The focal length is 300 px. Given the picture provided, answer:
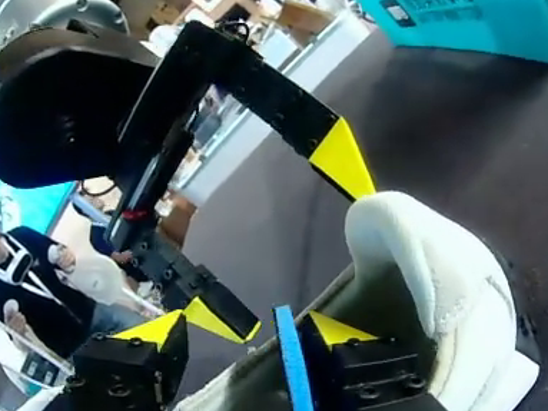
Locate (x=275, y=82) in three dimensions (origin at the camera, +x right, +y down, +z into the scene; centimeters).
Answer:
(0.1, -4.8, 11.2)

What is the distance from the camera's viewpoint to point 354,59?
0.617m

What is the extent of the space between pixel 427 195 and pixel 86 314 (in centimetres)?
136.3

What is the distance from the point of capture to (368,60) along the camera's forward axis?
0.539 metres

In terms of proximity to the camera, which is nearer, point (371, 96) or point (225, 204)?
point (371, 96)

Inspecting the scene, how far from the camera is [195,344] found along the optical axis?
361mm

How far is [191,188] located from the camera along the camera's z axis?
1.310m

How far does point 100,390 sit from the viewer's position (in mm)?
59

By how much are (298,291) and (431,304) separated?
222 mm

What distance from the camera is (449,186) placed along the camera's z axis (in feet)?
0.706

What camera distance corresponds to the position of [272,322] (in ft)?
0.922

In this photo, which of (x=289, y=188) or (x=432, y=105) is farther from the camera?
(x=289, y=188)

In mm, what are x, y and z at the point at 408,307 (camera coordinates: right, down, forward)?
(47, 35, 93)

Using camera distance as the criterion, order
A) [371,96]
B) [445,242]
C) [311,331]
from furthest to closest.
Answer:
[371,96]
[311,331]
[445,242]

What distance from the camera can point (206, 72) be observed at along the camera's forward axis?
11.6 cm

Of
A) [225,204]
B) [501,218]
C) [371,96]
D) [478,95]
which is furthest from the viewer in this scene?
[225,204]

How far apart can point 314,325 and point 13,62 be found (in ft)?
0.471

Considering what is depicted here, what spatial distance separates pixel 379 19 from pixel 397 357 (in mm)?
522

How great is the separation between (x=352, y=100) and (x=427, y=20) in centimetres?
19.6

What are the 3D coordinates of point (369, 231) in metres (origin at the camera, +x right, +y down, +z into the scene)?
(0.030, 0.008, 0.090)

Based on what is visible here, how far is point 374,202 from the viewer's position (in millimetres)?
85

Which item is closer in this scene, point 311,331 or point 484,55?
point 311,331

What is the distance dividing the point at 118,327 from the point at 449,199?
4.580 feet
